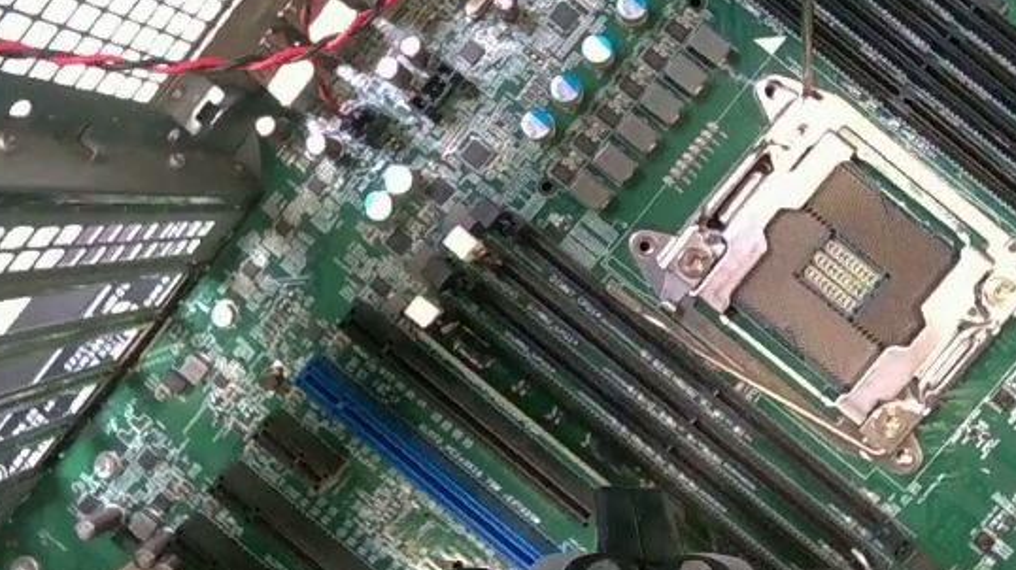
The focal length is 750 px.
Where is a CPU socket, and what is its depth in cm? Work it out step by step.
Location: (835, 244)
Opposite edges: (723, 182), (960, 373)
Apparent size = √((960 - 723)² + (373 - 182)²) = 304 px
Actual size ≈ 8.3 cm
Distance from the camera = focal length × actual size / apparent size = 750 × 8.3 / 304 = 20.5 cm
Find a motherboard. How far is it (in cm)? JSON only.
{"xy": [856, 314], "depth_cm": 20.7}
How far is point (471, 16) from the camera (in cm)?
21.2
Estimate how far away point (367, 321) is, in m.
0.207
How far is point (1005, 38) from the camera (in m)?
0.200
